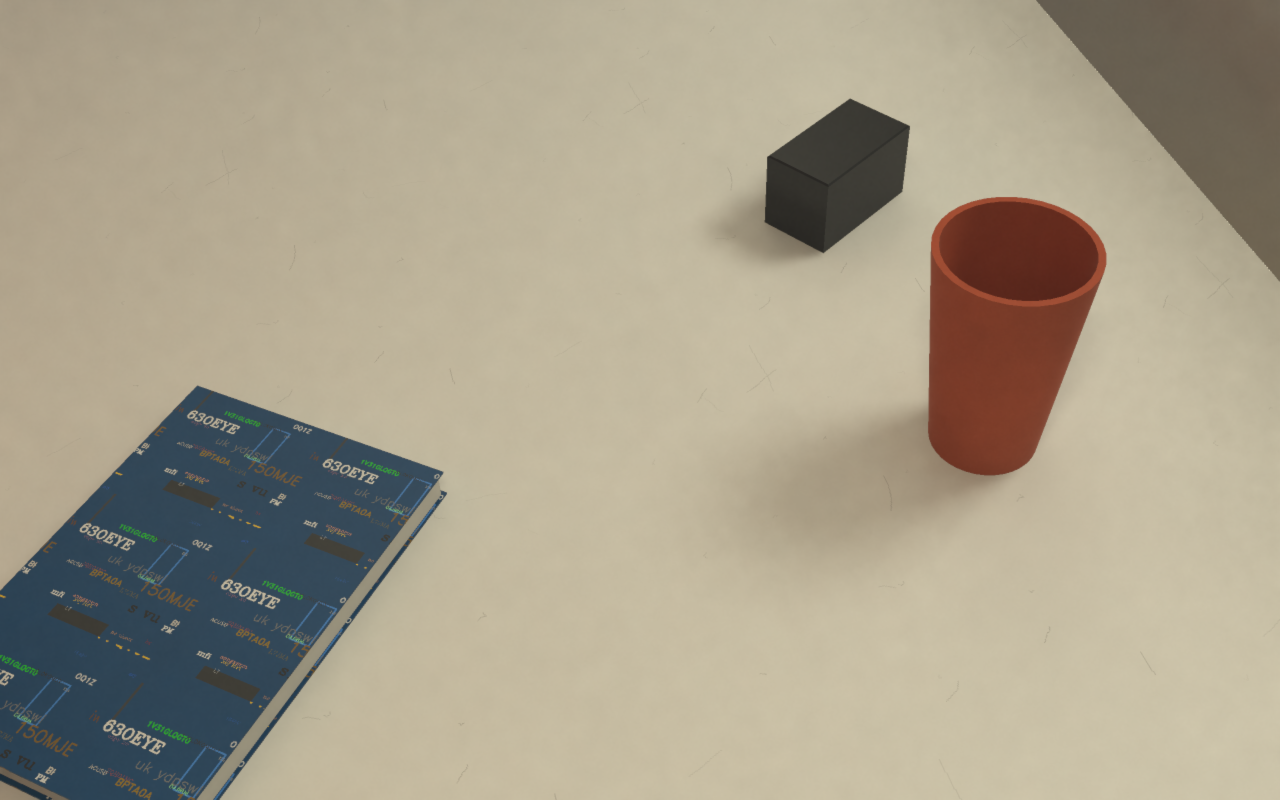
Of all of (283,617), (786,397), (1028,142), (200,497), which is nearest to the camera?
(283,617)

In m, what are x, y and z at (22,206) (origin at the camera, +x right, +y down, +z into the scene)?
(-0.316, -0.099, 0.775)

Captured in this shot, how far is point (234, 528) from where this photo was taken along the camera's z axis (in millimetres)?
599

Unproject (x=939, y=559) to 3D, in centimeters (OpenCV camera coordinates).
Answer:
(11.8, 6.3, 59.6)

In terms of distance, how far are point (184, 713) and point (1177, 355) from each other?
444 mm

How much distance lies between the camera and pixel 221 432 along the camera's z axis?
0.637 meters

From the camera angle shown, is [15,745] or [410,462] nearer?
[15,745]

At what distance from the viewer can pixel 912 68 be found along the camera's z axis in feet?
2.765

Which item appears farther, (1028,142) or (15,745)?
(1028,142)

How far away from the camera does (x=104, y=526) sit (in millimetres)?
602

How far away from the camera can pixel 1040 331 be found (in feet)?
1.834

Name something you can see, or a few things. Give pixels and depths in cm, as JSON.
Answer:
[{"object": "box", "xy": [836, 174], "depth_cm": 70.7}]

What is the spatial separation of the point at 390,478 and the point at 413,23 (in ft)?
1.230

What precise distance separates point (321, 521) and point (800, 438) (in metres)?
0.202

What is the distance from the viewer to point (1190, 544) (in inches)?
23.55

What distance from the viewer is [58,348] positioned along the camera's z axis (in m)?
0.698

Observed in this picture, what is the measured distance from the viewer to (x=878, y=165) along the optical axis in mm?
729

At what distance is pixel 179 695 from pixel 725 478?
23.0 cm
